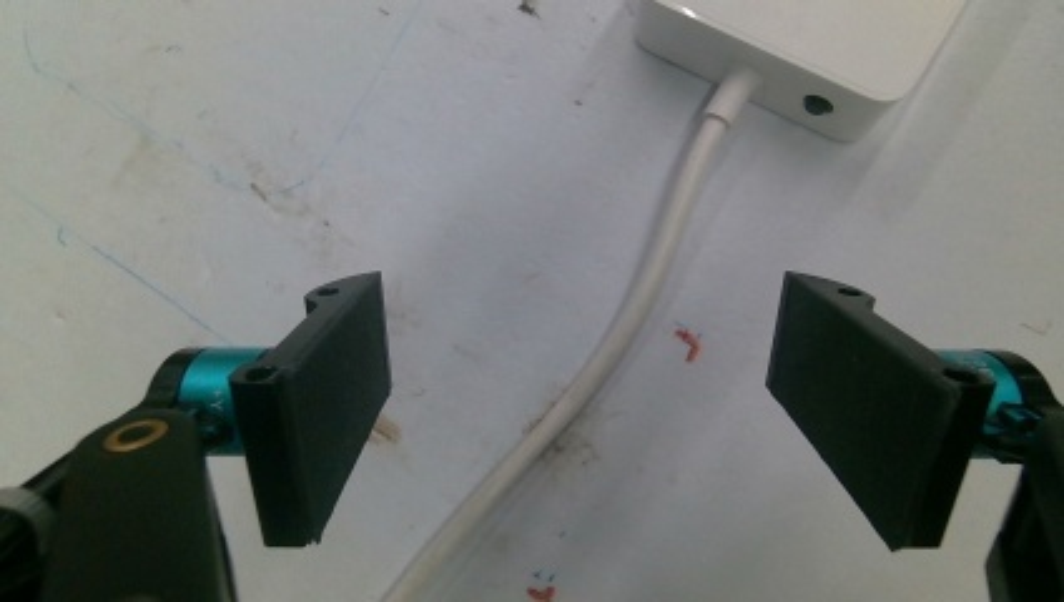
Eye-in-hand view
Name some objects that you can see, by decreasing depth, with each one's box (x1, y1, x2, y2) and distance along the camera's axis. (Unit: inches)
1. white cable: [381, 68, 760, 602], 6.7 in
2. white power adapter: [637, 0, 964, 140], 6.0 in

